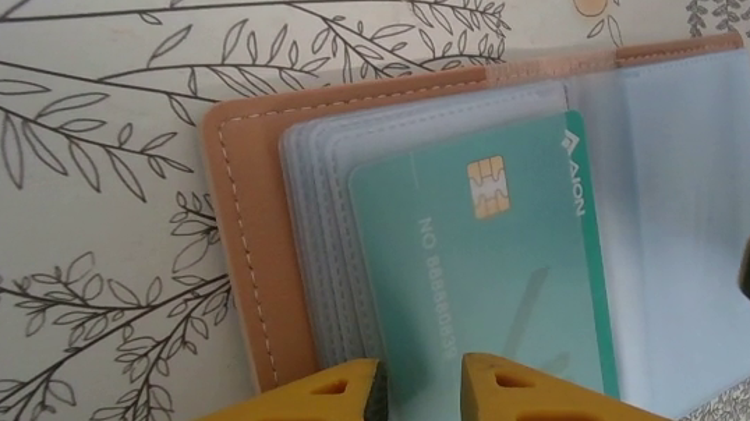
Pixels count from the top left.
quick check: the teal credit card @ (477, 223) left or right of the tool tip right
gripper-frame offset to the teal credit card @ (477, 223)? right: 1.0 cm, then up: 2.1 cm, then forward: 1.9 cm
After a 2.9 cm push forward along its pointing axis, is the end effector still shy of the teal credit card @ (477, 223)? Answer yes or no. no
